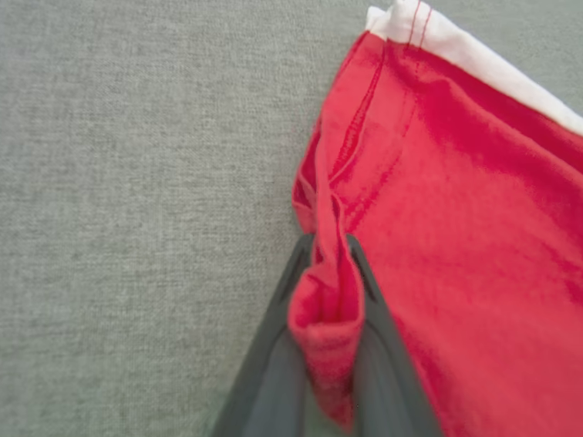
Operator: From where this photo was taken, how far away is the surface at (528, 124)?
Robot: About 146 mm from the camera.
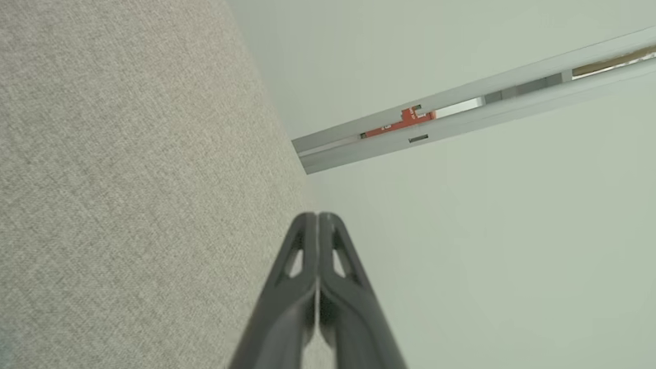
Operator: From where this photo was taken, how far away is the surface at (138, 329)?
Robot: About 179 mm from the camera.
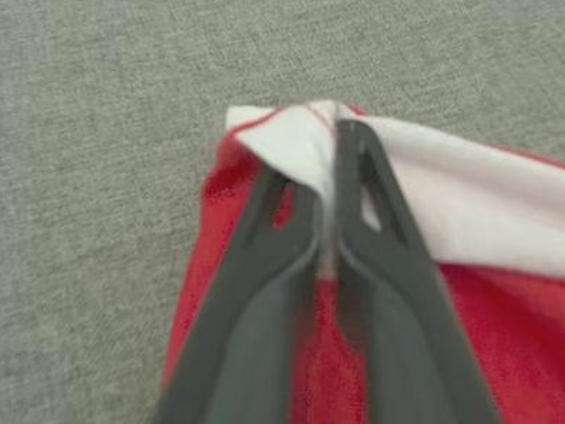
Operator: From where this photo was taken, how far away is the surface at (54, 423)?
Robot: About 119 mm from the camera.
